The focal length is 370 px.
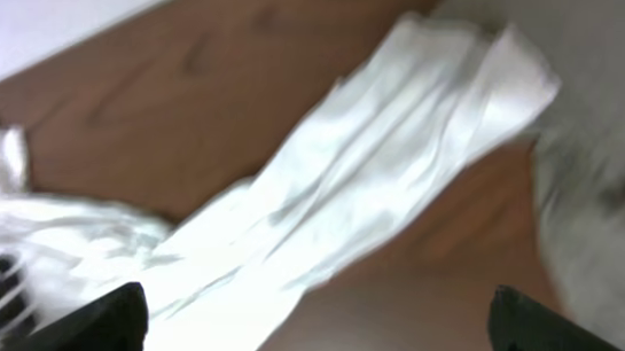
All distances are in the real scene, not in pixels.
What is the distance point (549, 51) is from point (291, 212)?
0.816 feet

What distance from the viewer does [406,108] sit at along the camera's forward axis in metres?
0.313

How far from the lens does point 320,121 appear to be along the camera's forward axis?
34.0cm

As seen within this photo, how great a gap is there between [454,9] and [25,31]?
45.1 cm

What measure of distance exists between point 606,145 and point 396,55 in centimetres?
17.4

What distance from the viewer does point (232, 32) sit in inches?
15.37

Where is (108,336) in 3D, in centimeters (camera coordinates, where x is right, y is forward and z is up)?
(-4.3, 7.8, -3.4)

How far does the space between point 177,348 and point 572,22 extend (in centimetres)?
43.9

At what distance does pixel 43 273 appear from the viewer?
40.3 centimetres

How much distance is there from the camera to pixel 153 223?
1.255ft

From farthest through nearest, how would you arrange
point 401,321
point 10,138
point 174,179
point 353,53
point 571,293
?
point 10,138, point 174,179, point 353,53, point 401,321, point 571,293

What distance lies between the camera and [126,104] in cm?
41.6

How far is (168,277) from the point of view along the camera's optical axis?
355 millimetres

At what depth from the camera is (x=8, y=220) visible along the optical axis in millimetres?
425

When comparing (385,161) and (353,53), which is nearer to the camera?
(385,161)

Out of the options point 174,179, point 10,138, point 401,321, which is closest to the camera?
point 401,321

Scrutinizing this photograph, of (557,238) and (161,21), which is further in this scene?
(161,21)

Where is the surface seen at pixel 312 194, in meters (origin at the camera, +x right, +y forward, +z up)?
(0.000, 0.333, -0.017)

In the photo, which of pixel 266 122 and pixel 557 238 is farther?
pixel 266 122

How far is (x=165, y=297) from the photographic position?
1.137ft

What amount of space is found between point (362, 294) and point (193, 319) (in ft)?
0.506

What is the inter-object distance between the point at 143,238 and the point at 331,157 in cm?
20.8

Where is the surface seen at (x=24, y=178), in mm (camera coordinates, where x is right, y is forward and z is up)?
(-339, 438, -3)
